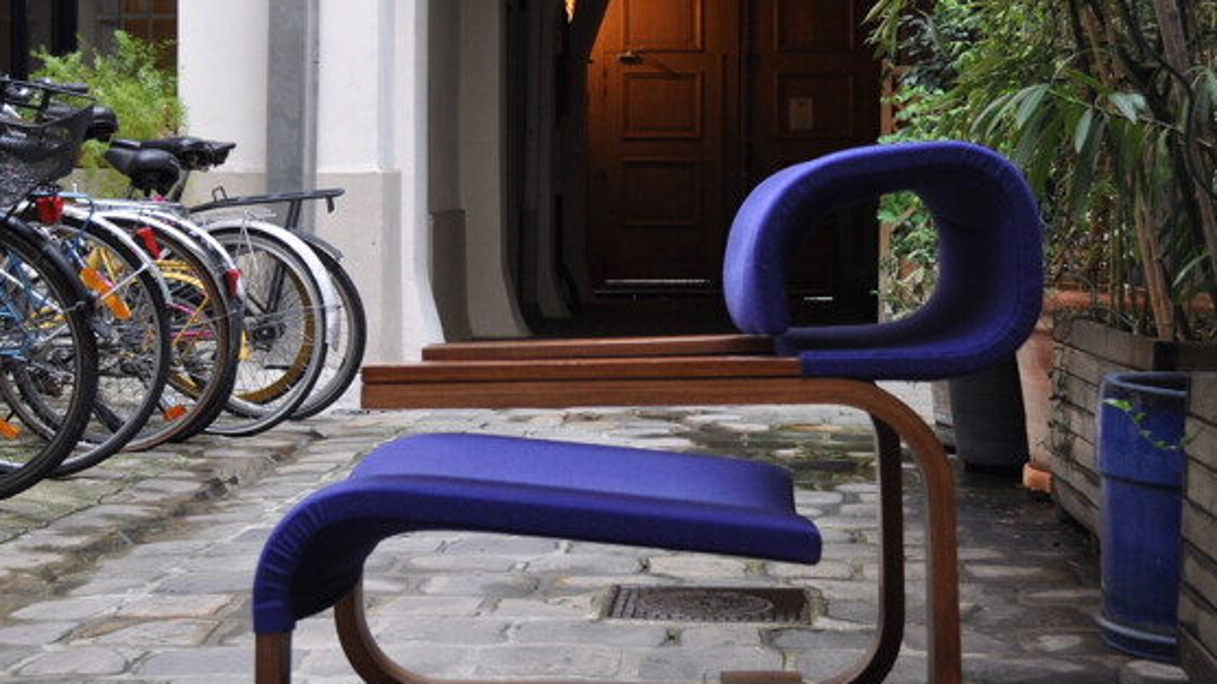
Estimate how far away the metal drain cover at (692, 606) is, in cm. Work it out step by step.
Edges: (602, 603), (808, 606)
True size ≈ 41.4 cm
Size in pixels = √((808 - 602)² + (606 - 603)²) = 206 px
Focal length ≈ 1860 px
Distance from the camera = focal length × true size / size in pixels = 1860 × 41.4 / 206 = 373.8 cm
